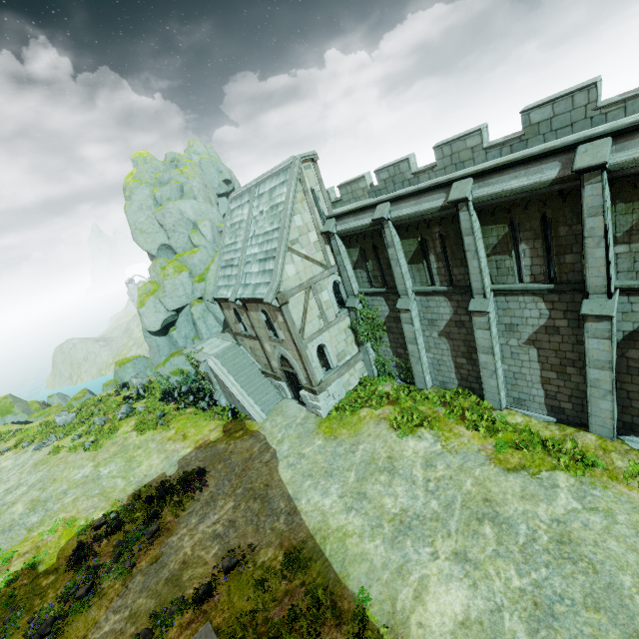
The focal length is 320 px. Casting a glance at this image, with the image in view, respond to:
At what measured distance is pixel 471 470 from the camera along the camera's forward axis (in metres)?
11.9

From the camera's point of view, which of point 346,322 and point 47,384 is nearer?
point 346,322

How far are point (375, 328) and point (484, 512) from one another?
33.7ft

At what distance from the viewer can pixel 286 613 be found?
9.96m

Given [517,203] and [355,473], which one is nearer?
[517,203]

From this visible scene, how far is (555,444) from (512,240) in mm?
7515

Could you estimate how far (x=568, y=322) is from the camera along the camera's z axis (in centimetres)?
1134

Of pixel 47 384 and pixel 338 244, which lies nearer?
pixel 338 244

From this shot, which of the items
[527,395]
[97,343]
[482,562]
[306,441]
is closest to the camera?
[482,562]

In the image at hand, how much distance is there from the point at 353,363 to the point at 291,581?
1105 centimetres

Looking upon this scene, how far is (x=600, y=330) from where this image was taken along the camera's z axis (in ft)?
33.7

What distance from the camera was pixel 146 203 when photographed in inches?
1139

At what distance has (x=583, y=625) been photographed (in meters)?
7.40

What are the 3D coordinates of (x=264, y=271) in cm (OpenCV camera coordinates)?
(-301, -263, 1736)

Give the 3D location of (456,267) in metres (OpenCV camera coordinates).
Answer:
(5.83, -2.23, 13.58)

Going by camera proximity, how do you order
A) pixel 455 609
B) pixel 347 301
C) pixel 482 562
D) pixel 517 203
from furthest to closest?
pixel 347 301 > pixel 517 203 > pixel 482 562 > pixel 455 609

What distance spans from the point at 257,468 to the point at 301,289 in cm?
956

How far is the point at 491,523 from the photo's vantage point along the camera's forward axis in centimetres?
1002

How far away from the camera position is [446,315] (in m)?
14.9

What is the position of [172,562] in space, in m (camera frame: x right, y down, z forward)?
(-6.04, 9.96, 13.09)

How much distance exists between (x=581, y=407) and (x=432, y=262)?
7962mm

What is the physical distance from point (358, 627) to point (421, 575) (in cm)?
228

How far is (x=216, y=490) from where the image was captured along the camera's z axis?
52.5 feet
